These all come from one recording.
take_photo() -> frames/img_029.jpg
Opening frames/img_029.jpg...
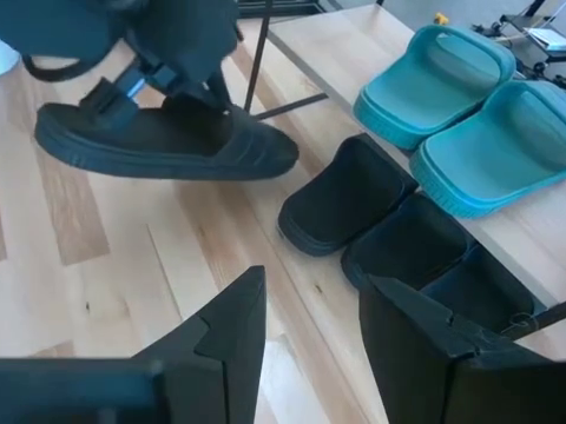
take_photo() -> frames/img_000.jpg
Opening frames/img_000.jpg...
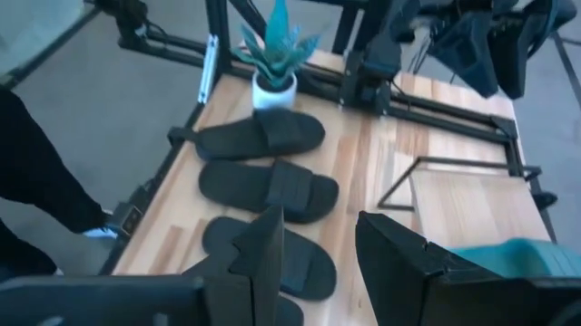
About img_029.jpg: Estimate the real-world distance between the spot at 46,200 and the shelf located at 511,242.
about 0.456 m
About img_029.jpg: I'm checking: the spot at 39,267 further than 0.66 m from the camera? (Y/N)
N
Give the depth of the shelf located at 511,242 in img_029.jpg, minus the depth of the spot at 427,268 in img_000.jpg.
0.259 m
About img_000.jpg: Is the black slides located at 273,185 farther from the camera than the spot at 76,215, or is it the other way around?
the spot at 76,215
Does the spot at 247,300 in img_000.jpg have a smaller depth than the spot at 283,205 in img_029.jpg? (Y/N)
Y
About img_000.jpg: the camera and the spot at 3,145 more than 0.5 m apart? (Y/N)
Y
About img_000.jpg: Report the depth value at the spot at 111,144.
about 1.563 m
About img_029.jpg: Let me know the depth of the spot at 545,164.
about 0.353 m
